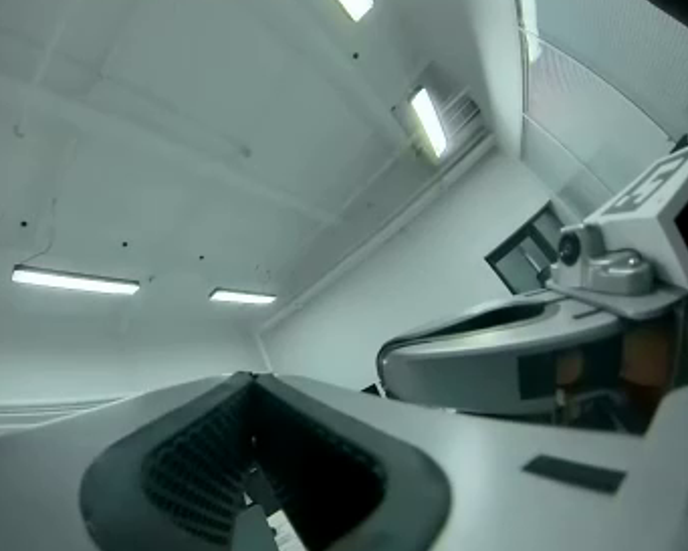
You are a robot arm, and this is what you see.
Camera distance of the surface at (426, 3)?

Around 2.24 m.

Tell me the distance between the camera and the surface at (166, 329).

Around 3.95 m.

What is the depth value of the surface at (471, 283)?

Around 4.27 m.

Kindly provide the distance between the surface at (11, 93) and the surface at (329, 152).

Around 3.22 m.

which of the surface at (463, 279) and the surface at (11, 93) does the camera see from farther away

The surface at (463, 279).

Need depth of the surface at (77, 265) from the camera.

Around 2.50 m.

